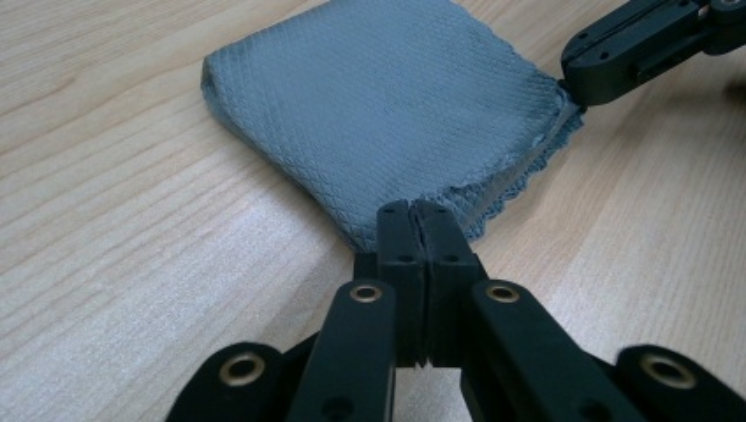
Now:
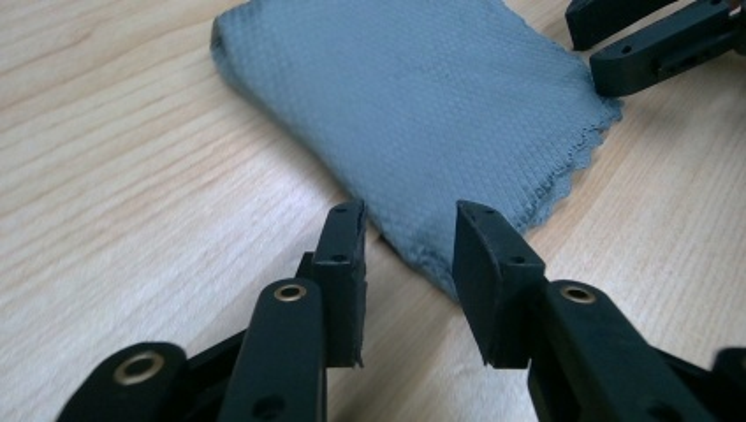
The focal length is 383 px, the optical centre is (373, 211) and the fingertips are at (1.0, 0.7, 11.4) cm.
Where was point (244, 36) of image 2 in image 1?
[234, 75]
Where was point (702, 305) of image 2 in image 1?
[692, 338]
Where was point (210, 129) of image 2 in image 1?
[204, 177]
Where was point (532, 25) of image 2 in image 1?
[521, 52]
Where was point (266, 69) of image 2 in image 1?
[257, 108]
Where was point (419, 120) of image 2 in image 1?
[408, 155]
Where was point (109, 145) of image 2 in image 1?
[99, 198]
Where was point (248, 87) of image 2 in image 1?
[239, 126]
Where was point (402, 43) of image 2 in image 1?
[391, 77]
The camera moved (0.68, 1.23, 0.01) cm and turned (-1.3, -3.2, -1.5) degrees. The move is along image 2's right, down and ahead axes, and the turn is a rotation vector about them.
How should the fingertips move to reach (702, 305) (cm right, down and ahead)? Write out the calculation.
In image 1: (692, 338)
Lens distortion: small
Without the rotation = (692, 338) rotated by (1.3, 3.2, 1.5) degrees = (724, 343)
Parallax in y = 343 - 305 = 38 px
Pixels from centre = 343 - 211 = 132 px
Depth = (focal length * move down - pixels from centre * move ahead) / parallax = (383 * 1.23 - 132 * 0.01) / 38 = (471.09 - 1.32) / 38 = 469.77 / 38 = 12.4 cm
Right of the camera ~ 10.8 cm
Down from the camera ~ 3.1 cm
Offset = (right, down, depth) - fingertips = (10.8, 3.1, 12.4) - (1.0, 0.7, 11.4) = (9.8, 2.4, 1.0) cm
Between the fingers? no
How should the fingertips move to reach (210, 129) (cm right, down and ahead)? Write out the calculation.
In image 1: (204, 177)
Lens distortion: small
Without the rotation = (204, 177) rotated by (1.3, 3.2, 1.5) degrees = (230, 165)
Parallax in y = 165 - 129 = 36 px
Pixels from centre = 165 - 211 = -46 px
Depth = (focal length * move down - pixels from centre * move ahead) / parallax = (383 * 1.23 - (-46) * 0.01) / 36 = (471.09 - (-0.46)) / 36 = 471.55 / 36 = 13.1 cm
Right of the camera = (x - centre x) * depth / focal length = (210 - 373) * 13.1 / 383 = -5.6 cm
Down from the camera = (y - centre y) * depth / focal length = (129 - 211) * 13.1 / 383 = -2.8 cm
Offset = (right, down, depth) - fingertips = (-5.6, -2.8, 13.1) - (1.0, 0.7, 11.4) = (-6.6, -3.5, 1.7) cm
Between the fingers? no
